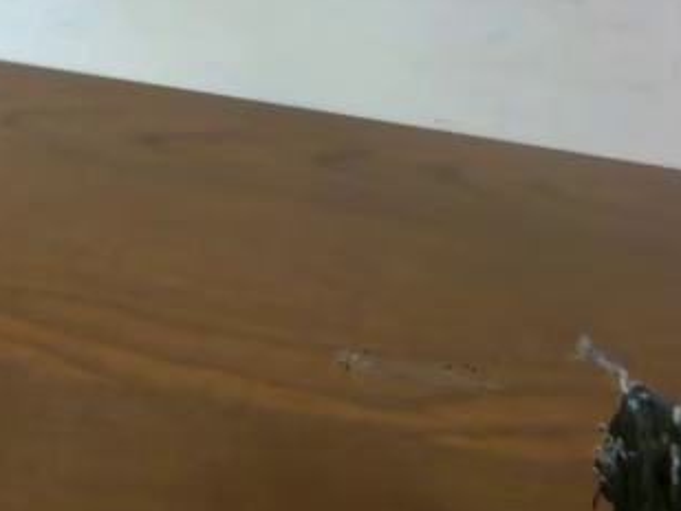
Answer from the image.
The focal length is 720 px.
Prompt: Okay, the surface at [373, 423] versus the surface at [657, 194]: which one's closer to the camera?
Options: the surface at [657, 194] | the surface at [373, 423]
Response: the surface at [373, 423]

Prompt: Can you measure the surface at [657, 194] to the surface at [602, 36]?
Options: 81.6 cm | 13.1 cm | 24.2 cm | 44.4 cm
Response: 13.1 cm

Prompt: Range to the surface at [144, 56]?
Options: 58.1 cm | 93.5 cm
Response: 58.1 cm

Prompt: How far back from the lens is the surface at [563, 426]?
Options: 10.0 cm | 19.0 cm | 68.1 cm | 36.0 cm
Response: 36.0 cm

